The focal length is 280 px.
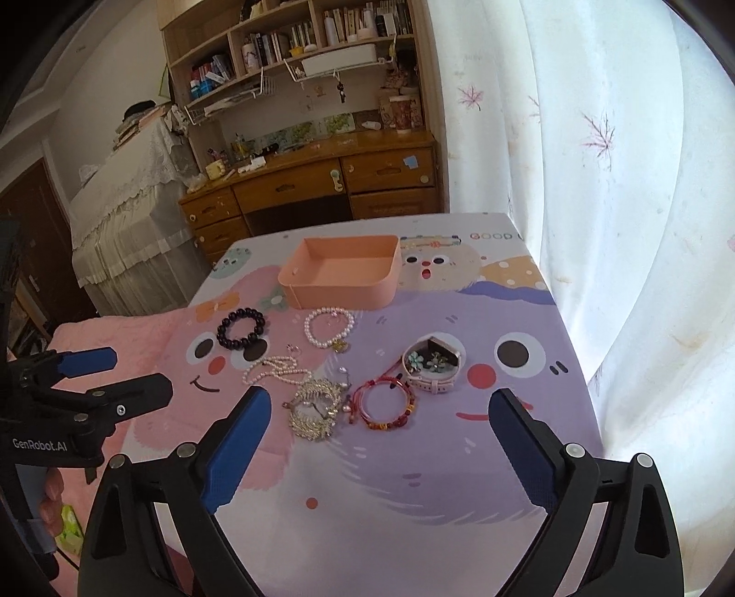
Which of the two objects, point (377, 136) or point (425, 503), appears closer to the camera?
point (425, 503)

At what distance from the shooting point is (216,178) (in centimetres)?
106.6

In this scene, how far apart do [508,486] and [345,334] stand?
267mm

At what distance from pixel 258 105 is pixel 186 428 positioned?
1586 millimetres

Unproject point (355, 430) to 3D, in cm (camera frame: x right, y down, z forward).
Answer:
(-2.7, 12.0, 27.9)

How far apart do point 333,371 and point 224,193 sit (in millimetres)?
1086

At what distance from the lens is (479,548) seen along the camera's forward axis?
176 millimetres

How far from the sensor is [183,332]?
1.433ft

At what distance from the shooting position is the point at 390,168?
0.916 m

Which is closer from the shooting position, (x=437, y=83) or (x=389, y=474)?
(x=389, y=474)

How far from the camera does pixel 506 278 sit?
400 mm

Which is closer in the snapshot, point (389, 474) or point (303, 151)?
point (389, 474)

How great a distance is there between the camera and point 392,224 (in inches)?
21.93

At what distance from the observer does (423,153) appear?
33.89 inches

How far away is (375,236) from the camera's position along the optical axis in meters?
0.449

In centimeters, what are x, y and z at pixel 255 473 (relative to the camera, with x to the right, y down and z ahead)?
(-13.8, 17.3, 25.3)

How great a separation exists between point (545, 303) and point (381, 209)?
32.40 inches

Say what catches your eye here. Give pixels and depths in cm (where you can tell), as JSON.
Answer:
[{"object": "black bead bracelet", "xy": [241, 329]}, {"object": "white curtain", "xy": [597, 183], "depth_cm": 20.4}, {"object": "empty pink tray", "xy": [340, 290], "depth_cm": 37.7}, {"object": "bookshelf", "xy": [299, 41]}, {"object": "pearl necklace", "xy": [275, 369]}, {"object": "pearl bracelet", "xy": [329, 329]}]
